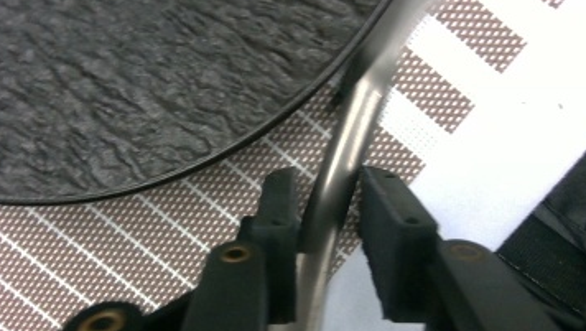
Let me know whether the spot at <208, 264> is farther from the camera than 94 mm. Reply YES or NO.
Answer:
NO.
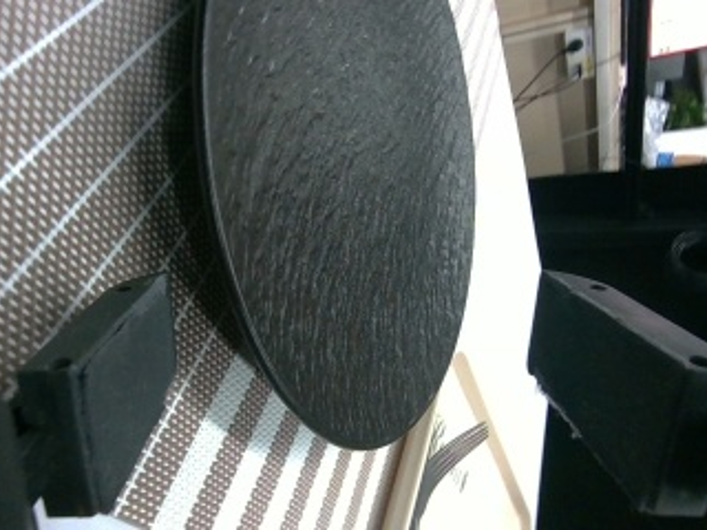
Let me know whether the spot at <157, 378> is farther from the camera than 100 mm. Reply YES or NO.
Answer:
NO.
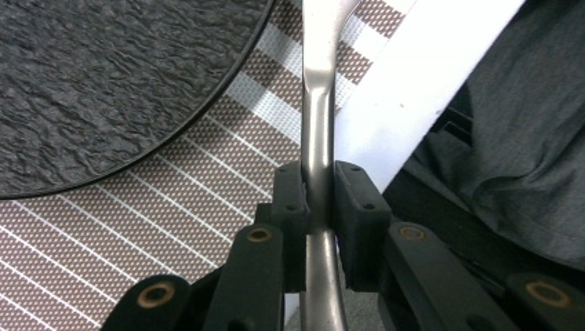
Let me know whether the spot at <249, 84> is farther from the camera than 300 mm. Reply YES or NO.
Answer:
NO.
